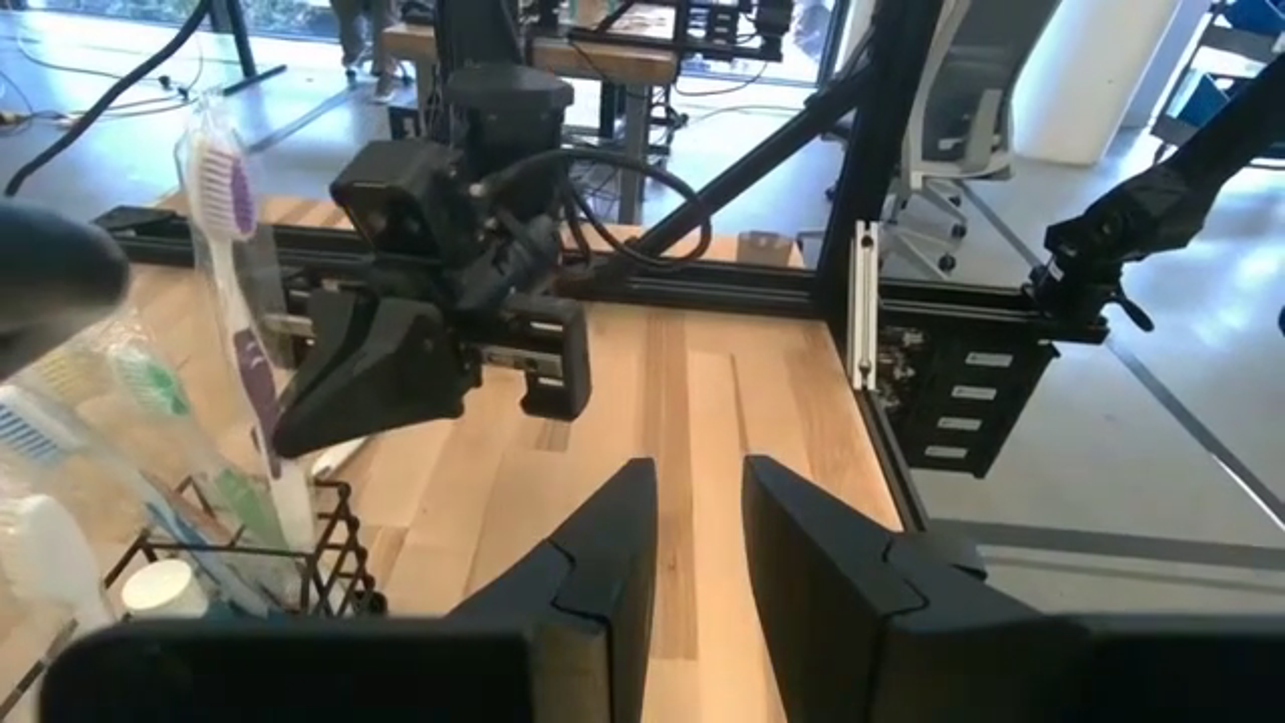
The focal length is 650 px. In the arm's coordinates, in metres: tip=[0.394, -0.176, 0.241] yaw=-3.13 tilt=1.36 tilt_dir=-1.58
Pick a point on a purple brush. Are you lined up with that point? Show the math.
Purple brush: pixel (237, 302)
Spot straight below the gripper: below the image
Gap right in the image ≈ -0.144 m
Gap up in the image ≈ 0.113 m
Image right, in the arm's axes = (cos(yaw), sin(yaw)) = (cos(-3.13), sin(-3.13)) = (-1.000, -0.012)
Image up, in the arm's axes = (-sin(yaw), cos(yaw)) = (0.012, -1.000)
Move = gap right × image right + gap up × image up = -0.144 × (-1.000, -0.012) + 0.113 × (0.012, -1.000) = (0.145, -0.111) m
Goal = tip + move = (0.394, -0.176) + (0.145, -0.111) = (0.539, -0.287) m
Distance to move = √(0.145² + (-0.111)²) = 0.183 m
Lined up (within 0.02 m)? 0.183 ≥ 0.02, so no
